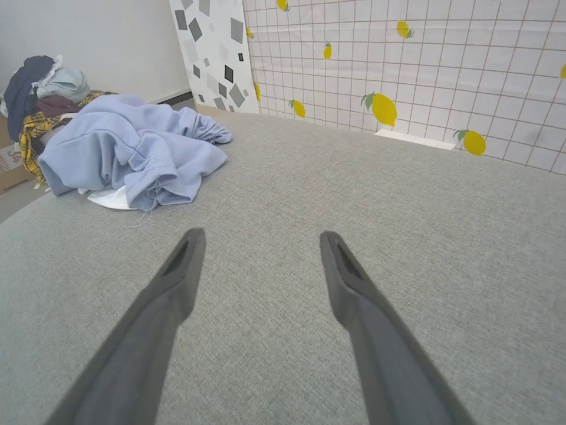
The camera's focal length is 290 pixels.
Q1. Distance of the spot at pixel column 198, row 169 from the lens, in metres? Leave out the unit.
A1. 0.327

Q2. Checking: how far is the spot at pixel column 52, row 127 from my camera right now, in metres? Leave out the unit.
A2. 1.088

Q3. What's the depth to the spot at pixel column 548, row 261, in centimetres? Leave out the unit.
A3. 21.2

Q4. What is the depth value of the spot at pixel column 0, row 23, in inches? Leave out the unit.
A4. 44.4

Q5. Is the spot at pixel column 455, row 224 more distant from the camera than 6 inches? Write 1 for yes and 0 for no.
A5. 1

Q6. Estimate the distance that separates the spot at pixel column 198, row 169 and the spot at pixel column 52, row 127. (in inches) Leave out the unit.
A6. 46.5

